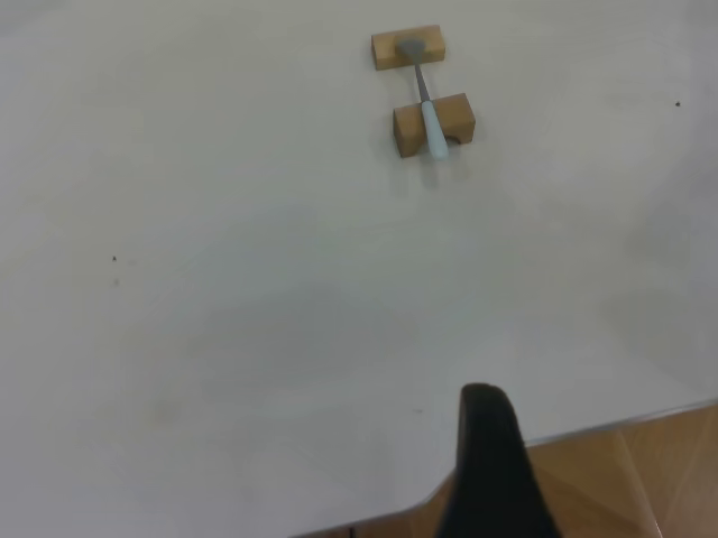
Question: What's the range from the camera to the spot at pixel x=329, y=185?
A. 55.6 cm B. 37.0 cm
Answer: A

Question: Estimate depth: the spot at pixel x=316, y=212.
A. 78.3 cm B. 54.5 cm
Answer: B

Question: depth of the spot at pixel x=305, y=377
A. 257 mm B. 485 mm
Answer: B

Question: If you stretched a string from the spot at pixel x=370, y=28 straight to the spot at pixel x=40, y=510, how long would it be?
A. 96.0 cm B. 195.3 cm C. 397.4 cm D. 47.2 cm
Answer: D

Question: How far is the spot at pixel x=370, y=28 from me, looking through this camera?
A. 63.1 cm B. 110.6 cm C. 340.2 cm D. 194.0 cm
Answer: A

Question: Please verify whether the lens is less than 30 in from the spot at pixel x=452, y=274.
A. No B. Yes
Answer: B

